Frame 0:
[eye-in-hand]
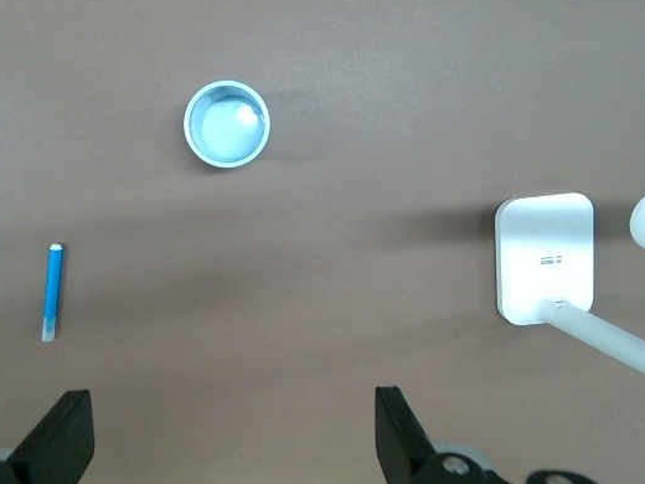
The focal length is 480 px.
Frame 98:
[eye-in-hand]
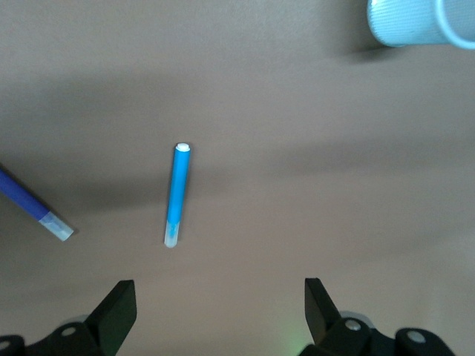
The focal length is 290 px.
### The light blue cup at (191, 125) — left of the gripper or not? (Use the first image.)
yes

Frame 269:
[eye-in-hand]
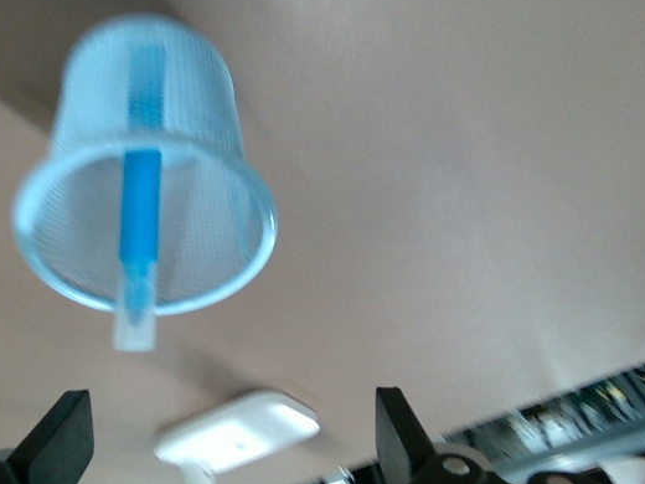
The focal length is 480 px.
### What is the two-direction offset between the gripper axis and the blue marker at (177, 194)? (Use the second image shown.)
5.8 centimeters to the left, 2.3 centimeters up

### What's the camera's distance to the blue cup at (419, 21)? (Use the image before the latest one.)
22.8 centimeters

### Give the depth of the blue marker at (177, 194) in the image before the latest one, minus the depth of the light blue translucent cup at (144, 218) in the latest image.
14.2 centimeters

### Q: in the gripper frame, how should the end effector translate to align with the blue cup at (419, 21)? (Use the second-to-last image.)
15.6 centimeters to the right, 17.8 centimeters up

